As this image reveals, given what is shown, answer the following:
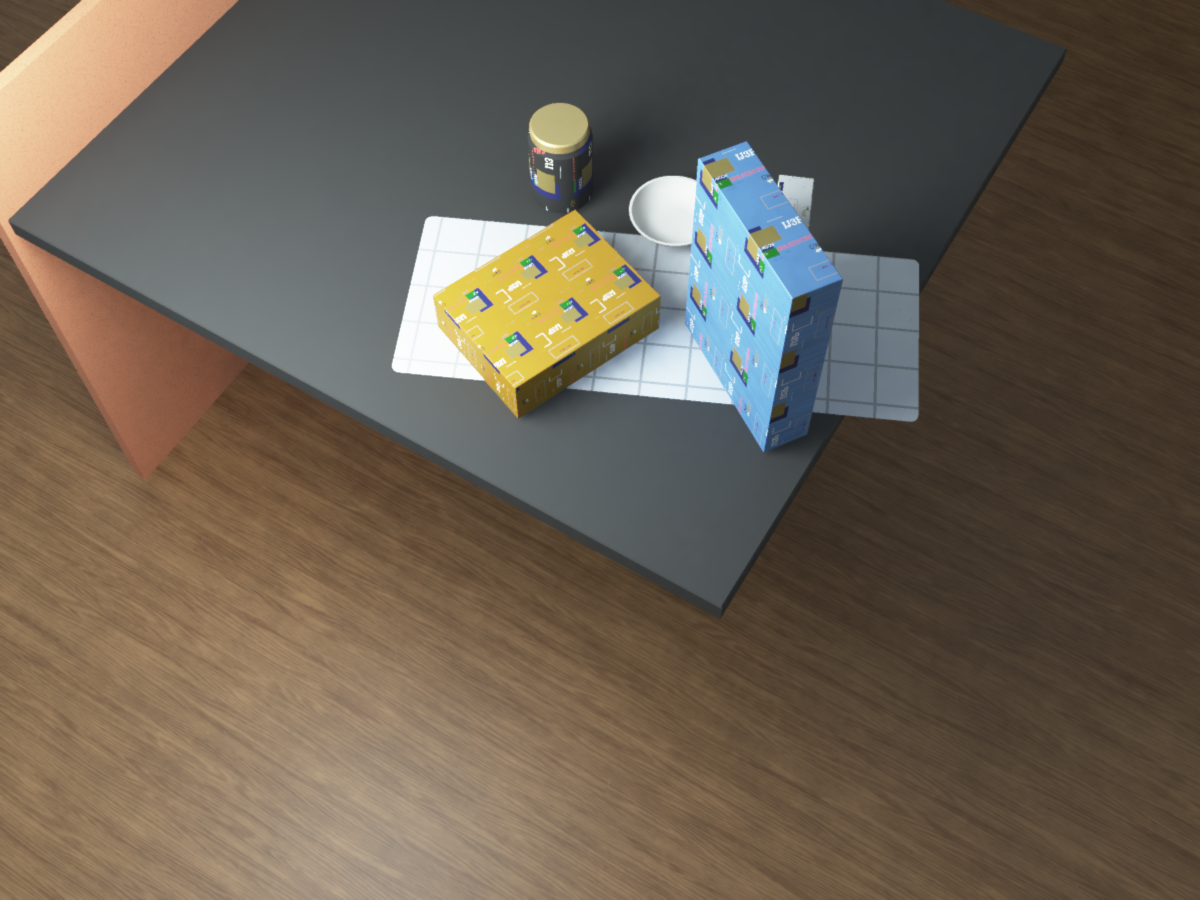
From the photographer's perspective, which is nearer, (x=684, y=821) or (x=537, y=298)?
(x=537, y=298)

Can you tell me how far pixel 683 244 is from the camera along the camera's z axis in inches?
68.51

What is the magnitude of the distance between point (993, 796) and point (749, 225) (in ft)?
3.501

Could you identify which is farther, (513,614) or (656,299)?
(513,614)

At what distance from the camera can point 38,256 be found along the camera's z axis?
73.90 inches

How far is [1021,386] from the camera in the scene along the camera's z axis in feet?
7.990

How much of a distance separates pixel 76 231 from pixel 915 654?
4.396 ft

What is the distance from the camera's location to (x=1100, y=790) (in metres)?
2.079

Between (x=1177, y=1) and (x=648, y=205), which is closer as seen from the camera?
(x=648, y=205)

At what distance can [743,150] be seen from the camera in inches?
57.70

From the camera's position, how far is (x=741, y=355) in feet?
5.133

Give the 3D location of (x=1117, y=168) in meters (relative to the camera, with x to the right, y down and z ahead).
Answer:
(0.971, -0.528, 2.683)

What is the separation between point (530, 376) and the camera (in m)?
1.595

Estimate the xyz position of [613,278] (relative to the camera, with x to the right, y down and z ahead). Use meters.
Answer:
(0.016, -0.200, 1.664)

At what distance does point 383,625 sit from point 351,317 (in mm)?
660

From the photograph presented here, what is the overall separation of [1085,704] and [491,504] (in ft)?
3.174

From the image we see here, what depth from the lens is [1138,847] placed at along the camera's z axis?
203.6 centimetres
